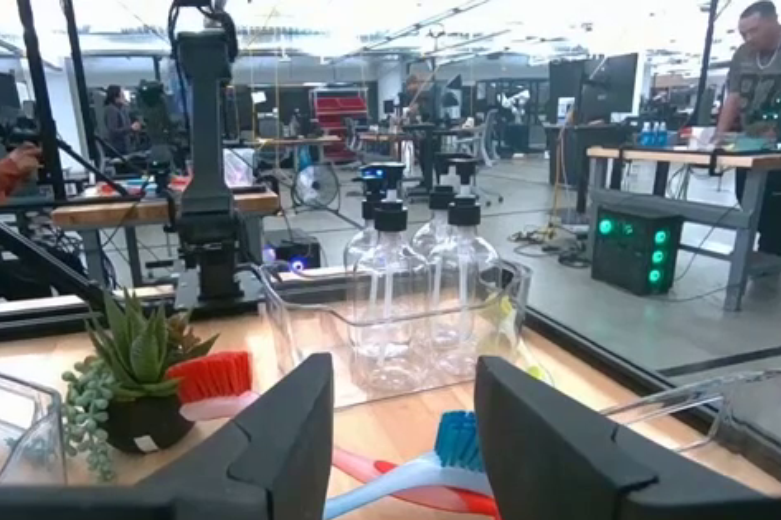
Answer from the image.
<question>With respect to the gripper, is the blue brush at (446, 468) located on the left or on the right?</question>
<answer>right</answer>
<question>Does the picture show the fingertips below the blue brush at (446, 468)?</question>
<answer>no</answer>
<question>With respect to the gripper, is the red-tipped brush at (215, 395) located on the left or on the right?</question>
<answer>left</answer>
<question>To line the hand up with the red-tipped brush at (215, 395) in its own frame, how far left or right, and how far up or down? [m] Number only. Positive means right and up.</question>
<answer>[-0.110, -0.151]</answer>
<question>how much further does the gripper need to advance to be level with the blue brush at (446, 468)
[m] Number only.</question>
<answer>0.181</answer>
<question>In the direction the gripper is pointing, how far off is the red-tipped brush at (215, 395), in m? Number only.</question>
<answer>0.247</answer>
